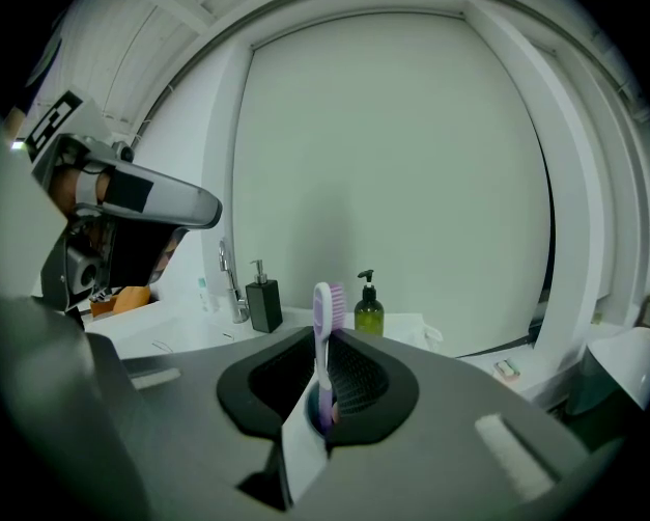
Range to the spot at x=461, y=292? It's 46.5 centimetres away.
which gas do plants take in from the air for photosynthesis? carbon dioxide
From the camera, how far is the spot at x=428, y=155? About 42.2 centimetres from the camera.
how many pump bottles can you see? two pump bottles
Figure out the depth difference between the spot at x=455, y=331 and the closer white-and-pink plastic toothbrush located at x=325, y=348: About 38.9 centimetres.
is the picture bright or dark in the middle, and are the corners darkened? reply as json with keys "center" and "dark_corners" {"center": "bright", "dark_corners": true}
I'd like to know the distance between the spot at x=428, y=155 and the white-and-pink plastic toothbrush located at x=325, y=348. ~64.6 centimetres
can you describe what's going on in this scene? a gripper is in the foreground with a brush with pink bristles standing upright between its dark fingers. behind it is a white counter with a faucet and soap dispensers, in front of a large pale panel. another piece of robotic-looking equipment sticks in from the left.
